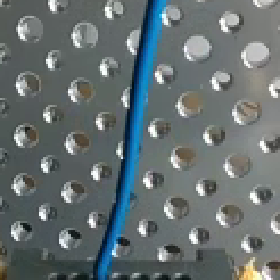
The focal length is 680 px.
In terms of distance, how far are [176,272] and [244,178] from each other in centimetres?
13.5

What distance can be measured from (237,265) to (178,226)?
27 millimetres

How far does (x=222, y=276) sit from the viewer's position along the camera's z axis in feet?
0.391

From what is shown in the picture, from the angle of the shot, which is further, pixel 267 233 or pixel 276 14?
pixel 267 233

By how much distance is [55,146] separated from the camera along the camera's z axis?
0.259 meters

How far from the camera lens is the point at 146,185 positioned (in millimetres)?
259

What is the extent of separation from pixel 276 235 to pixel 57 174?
86mm

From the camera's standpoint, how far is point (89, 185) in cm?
26.2

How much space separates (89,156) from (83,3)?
2.19 inches

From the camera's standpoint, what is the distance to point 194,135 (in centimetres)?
25.1

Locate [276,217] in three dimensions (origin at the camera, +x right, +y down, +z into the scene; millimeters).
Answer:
(51, 29, 258)

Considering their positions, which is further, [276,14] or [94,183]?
[94,183]

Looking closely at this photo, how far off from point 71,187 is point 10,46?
0.058m

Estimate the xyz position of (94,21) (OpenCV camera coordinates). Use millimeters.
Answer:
(-16, -41, 244)

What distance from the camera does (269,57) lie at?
0.788 feet

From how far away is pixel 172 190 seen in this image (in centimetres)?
25.8

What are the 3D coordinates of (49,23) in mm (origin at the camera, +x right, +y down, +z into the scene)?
(-32, -41, 246)

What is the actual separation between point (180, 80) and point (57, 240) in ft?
0.265

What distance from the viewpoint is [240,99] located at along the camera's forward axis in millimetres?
245

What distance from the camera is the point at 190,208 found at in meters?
0.259
